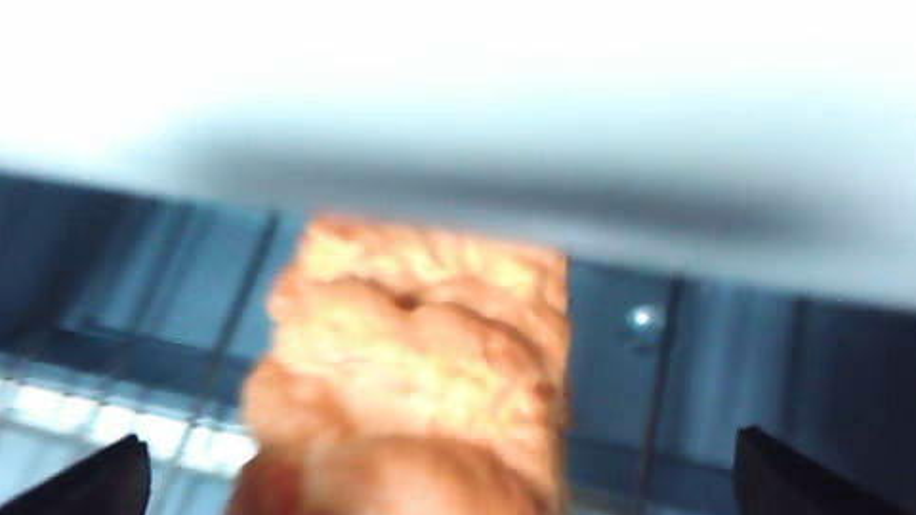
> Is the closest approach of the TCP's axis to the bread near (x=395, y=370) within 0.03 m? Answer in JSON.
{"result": true}
